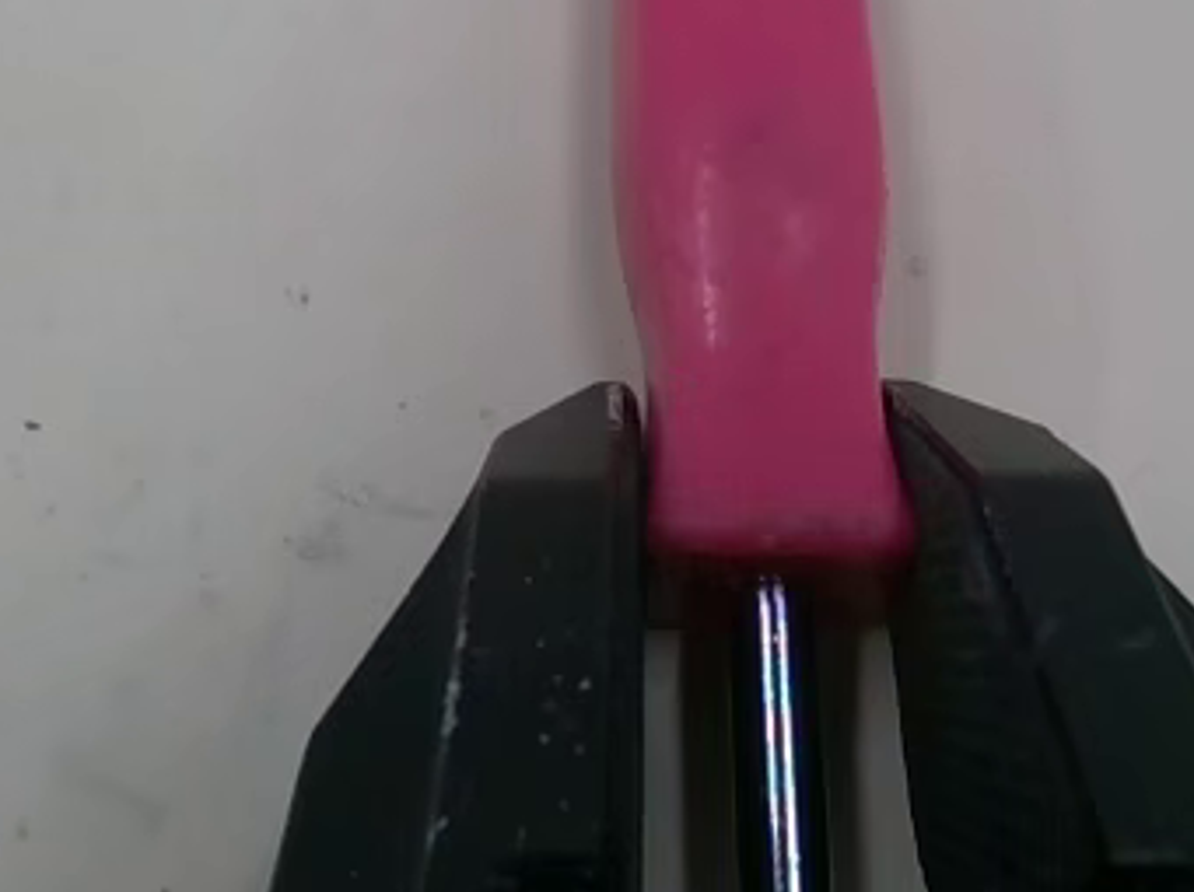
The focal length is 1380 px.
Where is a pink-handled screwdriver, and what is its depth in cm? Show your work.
Pixel: (744, 99)
Endpoints: (650, 410), (880, 394)
Apparent size = √((880 - 650)² + (410 - 394)²) = 231 px
Real size ≈ 1.5 cm
Distance = focal length × real size / apparent size = 1380 × 1.5 / 231 = 9.0 cm
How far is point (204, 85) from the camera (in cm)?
11.9
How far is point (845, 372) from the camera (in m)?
0.089
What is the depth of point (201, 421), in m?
0.103
